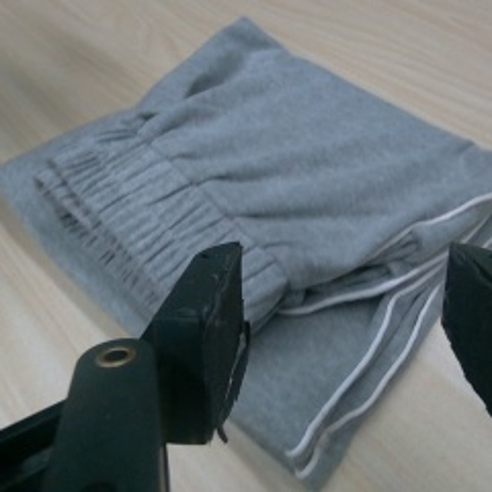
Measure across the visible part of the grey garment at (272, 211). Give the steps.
True size ≈ 19.0 cm
Edge pixels: (133, 109), (427, 325)
Apparent size = √((427 − 133)² + (325 − 109)²) = 365 px
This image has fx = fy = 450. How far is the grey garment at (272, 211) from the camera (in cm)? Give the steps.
Distance from the camera = focal length × true size / apparent size = 450 × 19.0 / 365 = 23.4 cm
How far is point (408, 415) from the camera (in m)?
0.186
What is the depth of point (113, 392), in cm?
6.0
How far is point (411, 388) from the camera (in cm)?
19.2
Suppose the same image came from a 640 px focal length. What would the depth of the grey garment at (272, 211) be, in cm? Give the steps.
Distance from the camera = focal length × true size / apparent size = 640 × 19.0 / 365 = 33.3 cm
